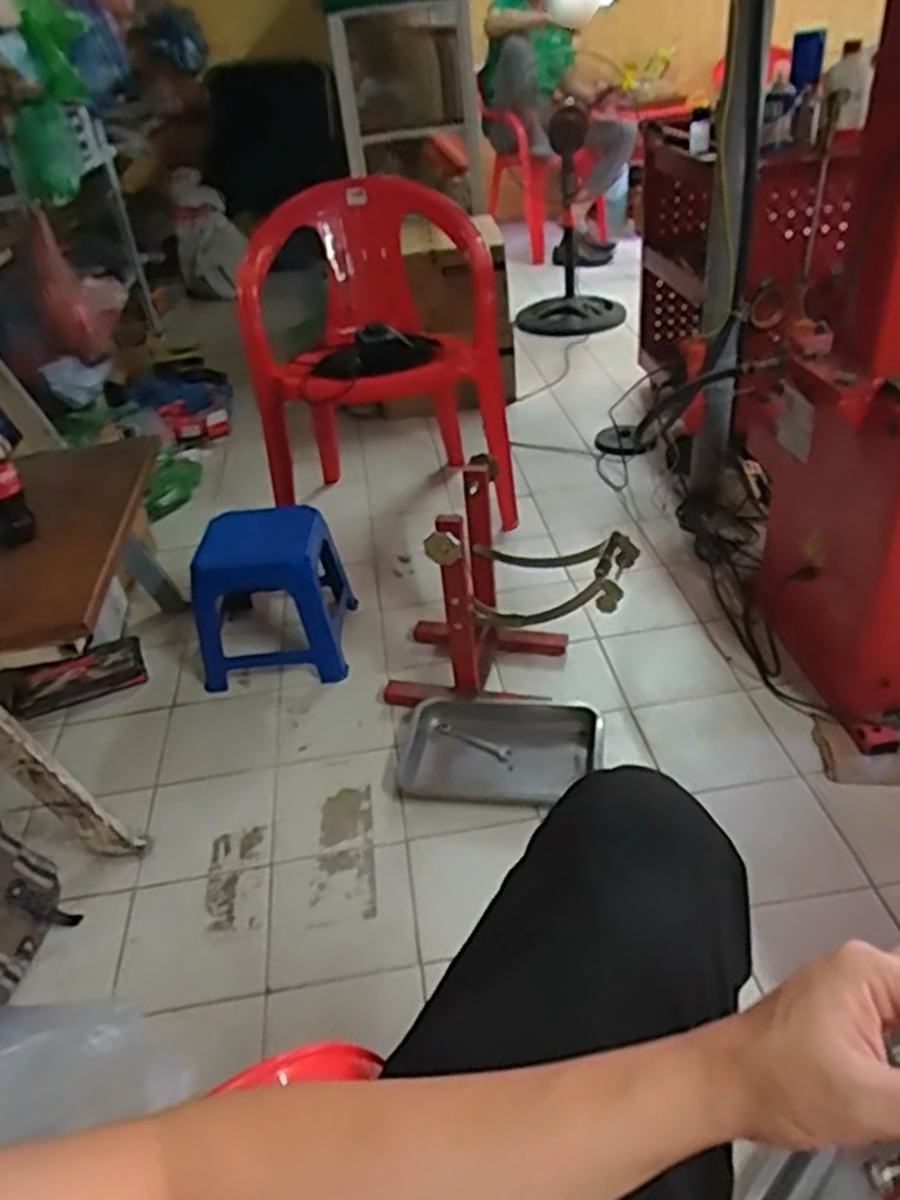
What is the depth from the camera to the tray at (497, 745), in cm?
135.2
